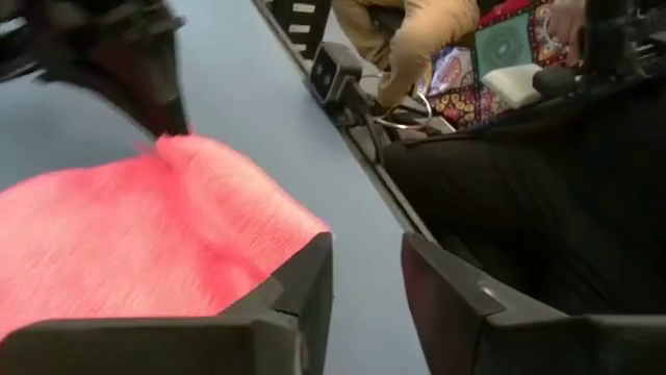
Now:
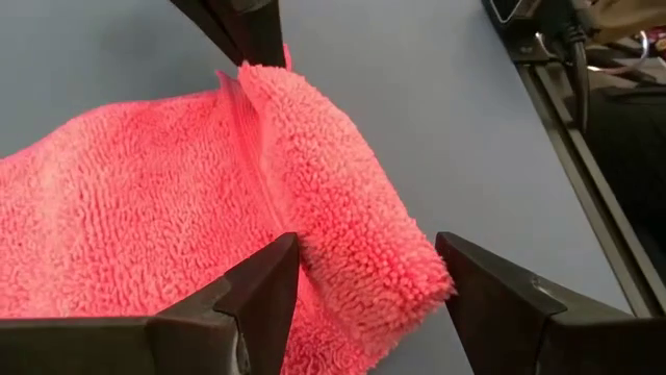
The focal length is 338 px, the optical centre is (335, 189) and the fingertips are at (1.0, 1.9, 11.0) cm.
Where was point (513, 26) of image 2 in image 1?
[329, 105]
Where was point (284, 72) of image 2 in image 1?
[199, 138]
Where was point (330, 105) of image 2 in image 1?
[240, 155]
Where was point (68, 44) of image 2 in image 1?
out of view
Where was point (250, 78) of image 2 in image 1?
[171, 145]
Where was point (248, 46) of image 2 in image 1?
[165, 124]
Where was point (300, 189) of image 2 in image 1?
[233, 208]
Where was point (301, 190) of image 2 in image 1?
[234, 209]
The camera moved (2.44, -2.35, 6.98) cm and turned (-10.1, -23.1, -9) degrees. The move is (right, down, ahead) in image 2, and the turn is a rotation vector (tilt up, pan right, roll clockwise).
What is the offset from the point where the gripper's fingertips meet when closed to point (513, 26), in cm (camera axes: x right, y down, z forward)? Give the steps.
In image 1: (329, 105)
Lens distortion: small, but the parallax is too slight for a reliable depth
Depth: about 20.0 cm
Right of the camera: about 10.7 cm
Down from the camera: about -9.8 cm
From the fingertips = (right, down, depth) - fingertips = (10.7, -9.8, 20.0) - (1.0, 1.9, 11.0) = (9.7, -11.7, 9.0) cm
Would the fingertips close on that exact spot? no
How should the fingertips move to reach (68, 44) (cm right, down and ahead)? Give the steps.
In image 1: out of view, so can't triangulate
Depth: about 21.3 cm
Right of the camera: about -17.1 cm
Down from the camera: about -9.3 cm
From the fingertips = (right, down, depth) - fingertips = (-17.1, -9.3, 21.3) - (1.0, 1.9, 11.0) = (-18.1, -11.2, 10.3) cm
Would the fingertips close on that exact spot? no
